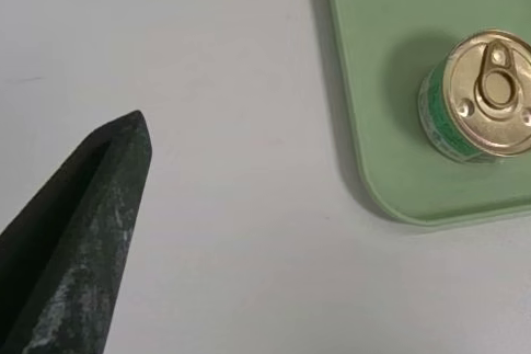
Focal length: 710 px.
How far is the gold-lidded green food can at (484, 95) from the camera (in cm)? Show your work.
Physical size ≈ 6.2 cm
Edges: (470, 37), (500, 156)
Size in the image = √((500 − 470)² + (156 − 37)²) = 123 px
Depth = focal length × physical size / size in the image = 710 × 6.2 / 123 = 35.8 cm
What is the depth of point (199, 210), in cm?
33.4
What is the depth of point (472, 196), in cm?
37.9
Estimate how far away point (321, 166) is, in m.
0.357
